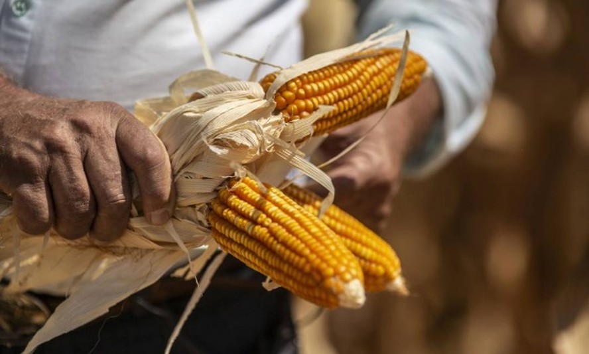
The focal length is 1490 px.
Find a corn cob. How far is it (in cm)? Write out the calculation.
Position in the image: (347, 88)
Edges: (276, 107), (426, 66)
Span in pixels = √((426 - 276)² + (107 - 66)²) = 156 px
Real span ≈ 10.0 cm
Depth = focal length × real span / span in pixels = 1490 × 10.0 / 156 = 95.5 cm
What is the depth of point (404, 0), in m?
1.26
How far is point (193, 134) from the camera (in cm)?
91.8
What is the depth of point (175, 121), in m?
0.93
